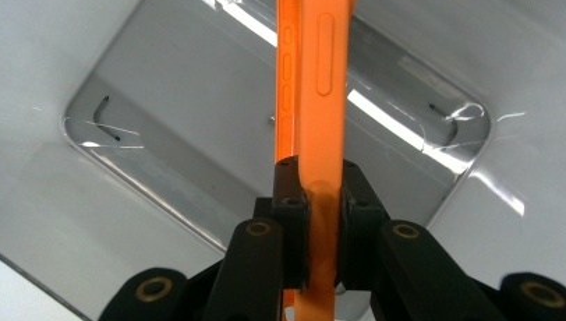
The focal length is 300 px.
Range to pixel (349, 95), in cm?
18.4
Tell me how far into the scene pixel (108, 212) sits, measured from the camera. Measure in cm.
19.0
Pixel (244, 214) — depth, in cm?
18.5
I'd like the distance from the camera to pixel (542, 45). Measure in cm.
17.8
Using depth, how far is pixel (423, 218) from pixel (452, 98), in cm?
7.4
does pixel (124, 222) sit further than 28 centimetres away from the lens
(Y/N)
N
